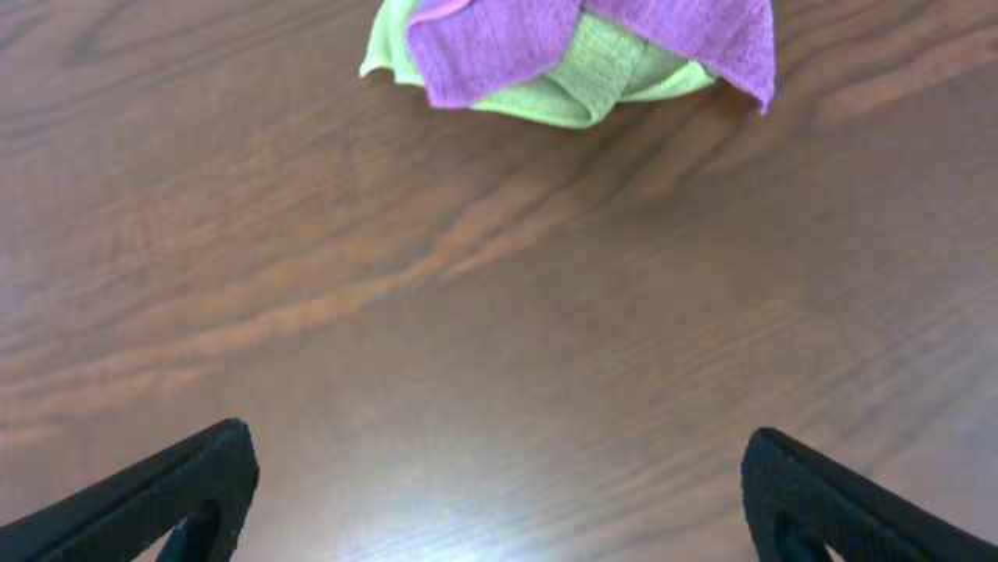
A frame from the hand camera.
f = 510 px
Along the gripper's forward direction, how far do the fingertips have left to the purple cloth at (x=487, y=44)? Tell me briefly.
Looks like 24.6 centimetres.
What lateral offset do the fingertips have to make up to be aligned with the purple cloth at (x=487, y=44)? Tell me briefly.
Roughly 0.6 centimetres left.
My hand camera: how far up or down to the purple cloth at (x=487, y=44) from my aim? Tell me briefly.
Roughly 7.3 centimetres up.
